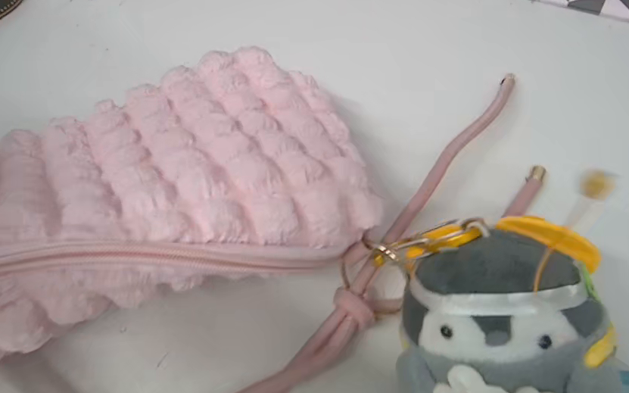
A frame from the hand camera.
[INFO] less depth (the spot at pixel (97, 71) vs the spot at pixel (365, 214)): spot at pixel (365, 214)
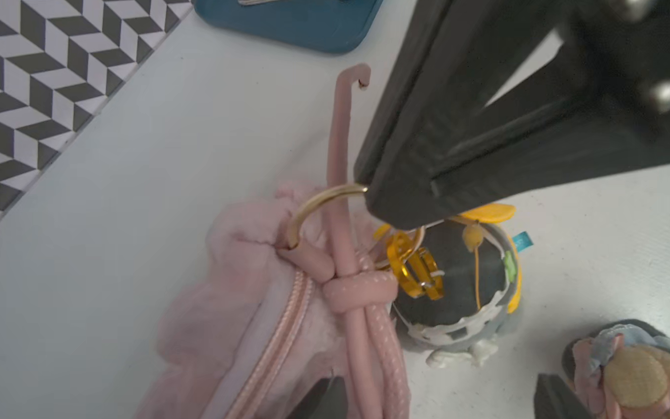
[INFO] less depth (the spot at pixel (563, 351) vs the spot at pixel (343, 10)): spot at pixel (563, 351)
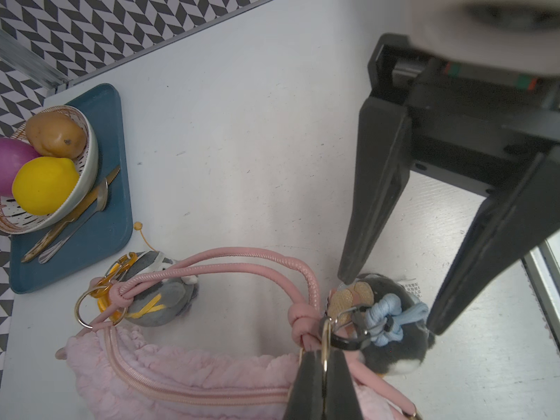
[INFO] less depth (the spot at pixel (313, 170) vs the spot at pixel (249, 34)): spot at pixel (313, 170)
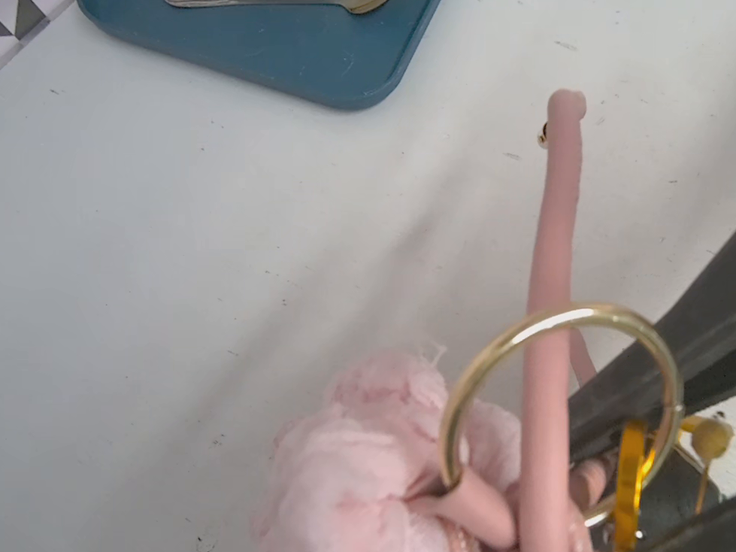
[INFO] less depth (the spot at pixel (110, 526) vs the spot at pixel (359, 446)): spot at pixel (359, 446)
